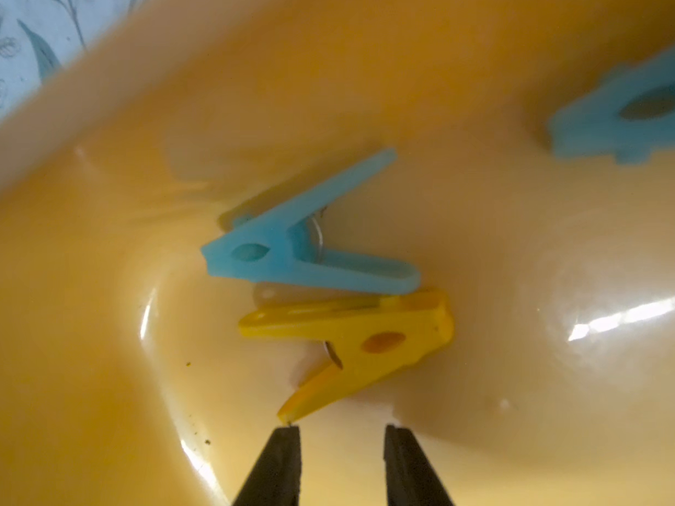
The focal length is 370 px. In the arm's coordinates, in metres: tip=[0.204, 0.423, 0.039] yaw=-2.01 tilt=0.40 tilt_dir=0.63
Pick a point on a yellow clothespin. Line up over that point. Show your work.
Yellow clothespin: pixel (354, 346)
Going straight down, the gripper lands at: (361, 410)
Error right in the image ≈ -0.001 m
Error up in the image ≈ 0.023 m
Image right, in the arm's axes = (cos(yaw), sin(yaw)) = (cos(-2.01), sin(-2.01)) = (-0.425, -0.905)
Image up, in the arm's axes = (-sin(yaw), cos(yaw)) = (0.905, -0.425)
Move = error right × image right + error up × image up = -0.001 × (-0.425, -0.905) + 0.023 × (0.905, -0.425) = (0.021, -0.009) m
New position = tip + move = (0.204, 0.423) + (0.021, -0.009) = (0.225, 0.414) m
Distance to move = √(0.021² + (-0.009)²) = 0.023 m
Lined up to begin with (within 0.02 m)? 0.023 ≥ 0.02, so no
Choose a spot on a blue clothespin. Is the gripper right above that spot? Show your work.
Blue clothespin: pixel (302, 256)
Going straight down, the gripper lands at: (361, 410)
Error right in the image ≈ -0.013 m
Error up in the image ≈ 0.046 m
Image right, in the arm's axes = (cos(yaw), sin(yaw)) = (cos(-2.01), sin(-2.01)) = (-0.425, -0.905)
Image up, in the arm's axes = (-sin(yaw), cos(yaw)) = (0.905, -0.425)
Move = error right × image right + error up × image up = -0.013 × (-0.425, -0.905) + 0.046 × (0.905, -0.425) = (0.047, -0.008) m
New position = tip + move = (0.204, 0.423) + (0.047, -0.008) = (0.251, 0.415) m
Distance to move = √(0.047² + (-0.008)²) = 0.048 m
Lined up (within 0.02 m)? 0.048 ≥ 0.02, so no
